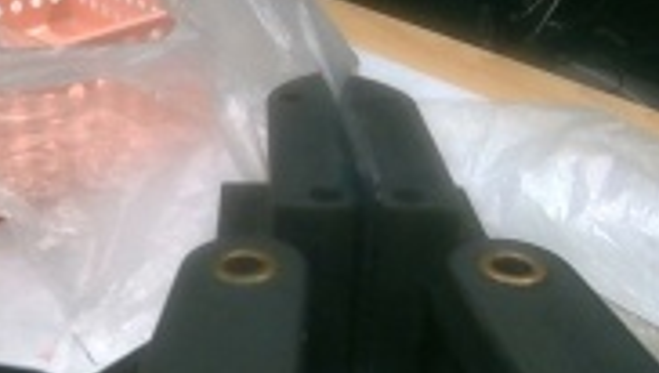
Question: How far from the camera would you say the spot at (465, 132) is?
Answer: 0.435 m.

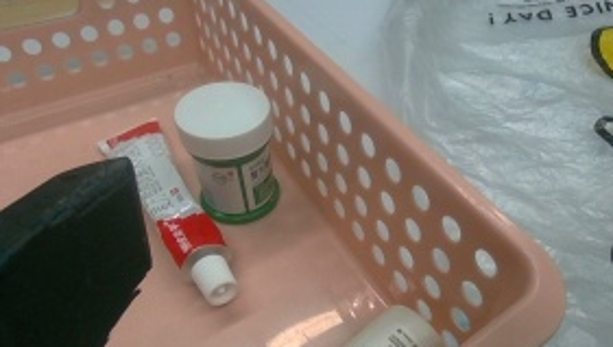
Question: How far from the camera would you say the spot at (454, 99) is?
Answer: 0.295 m.

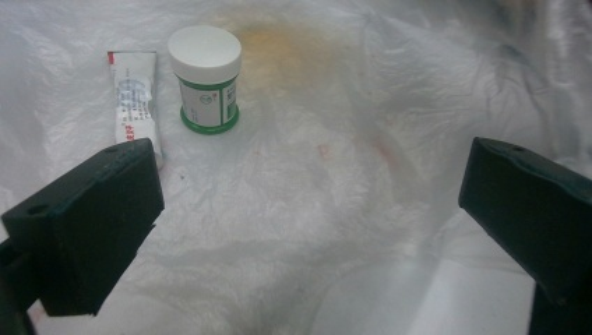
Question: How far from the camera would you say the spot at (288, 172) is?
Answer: 0.194 m.

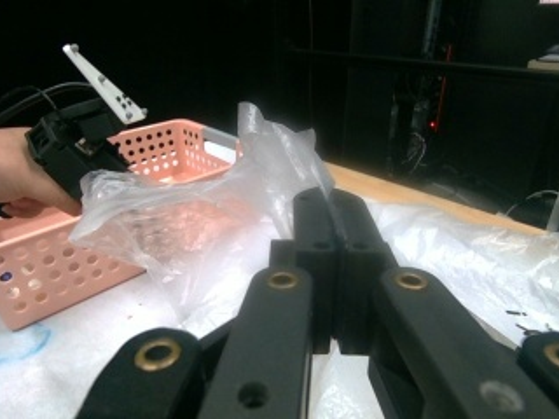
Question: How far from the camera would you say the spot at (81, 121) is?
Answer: 0.327 m.

